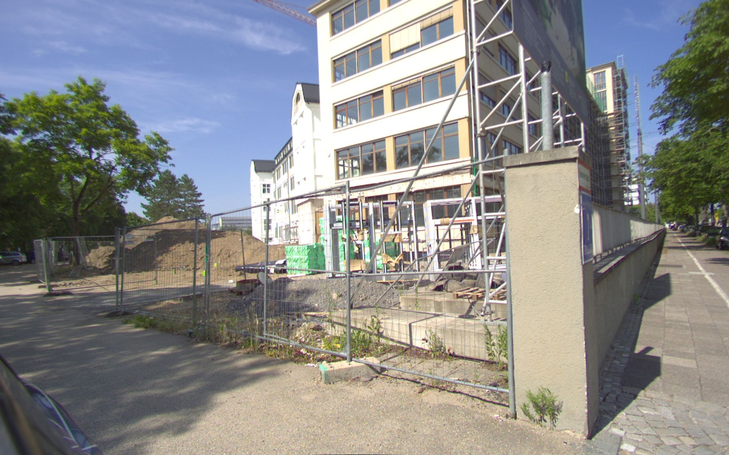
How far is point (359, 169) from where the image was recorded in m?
30.1

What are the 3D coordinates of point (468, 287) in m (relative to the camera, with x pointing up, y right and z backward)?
(-1.11, 2.04, -7.05)

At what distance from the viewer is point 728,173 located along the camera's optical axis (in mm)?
18878

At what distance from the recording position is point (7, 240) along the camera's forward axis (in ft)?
140

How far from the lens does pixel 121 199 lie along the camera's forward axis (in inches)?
1010

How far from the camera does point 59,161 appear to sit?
2280cm

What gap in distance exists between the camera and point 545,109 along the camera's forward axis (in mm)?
2871

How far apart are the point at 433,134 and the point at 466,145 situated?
20982mm

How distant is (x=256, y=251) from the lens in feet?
72.0

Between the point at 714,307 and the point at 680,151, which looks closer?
the point at 714,307

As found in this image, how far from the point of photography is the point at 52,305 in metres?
11.2

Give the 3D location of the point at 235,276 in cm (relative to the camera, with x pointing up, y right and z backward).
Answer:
(-236, -590, -1805)

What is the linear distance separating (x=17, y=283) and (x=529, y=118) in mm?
24783

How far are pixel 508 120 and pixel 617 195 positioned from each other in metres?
71.9

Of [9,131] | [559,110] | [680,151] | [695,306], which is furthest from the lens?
[9,131]

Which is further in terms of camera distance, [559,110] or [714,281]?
[714,281]

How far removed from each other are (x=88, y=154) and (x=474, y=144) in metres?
23.1

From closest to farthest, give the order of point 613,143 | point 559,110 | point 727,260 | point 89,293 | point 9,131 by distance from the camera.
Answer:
point 559,110, point 89,293, point 727,260, point 9,131, point 613,143

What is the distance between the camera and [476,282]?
7158 mm

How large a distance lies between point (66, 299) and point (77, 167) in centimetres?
1164

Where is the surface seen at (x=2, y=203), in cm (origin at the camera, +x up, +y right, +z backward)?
(175, -2847, -3027)

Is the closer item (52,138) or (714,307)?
(714,307)

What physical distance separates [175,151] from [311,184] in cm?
1951
